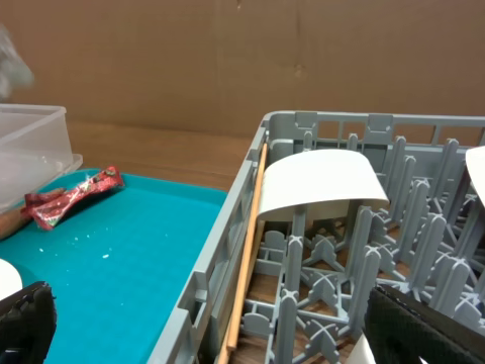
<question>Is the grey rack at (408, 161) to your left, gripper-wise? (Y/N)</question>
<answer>N.</answer>
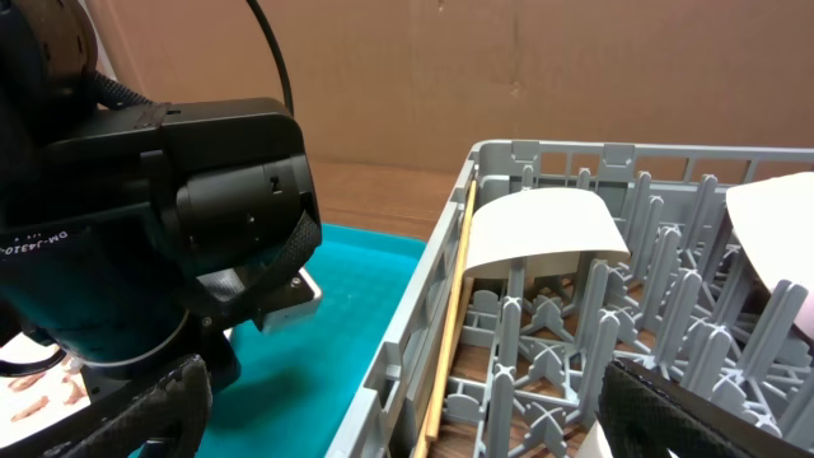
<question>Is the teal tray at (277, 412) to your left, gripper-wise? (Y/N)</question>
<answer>Y.</answer>
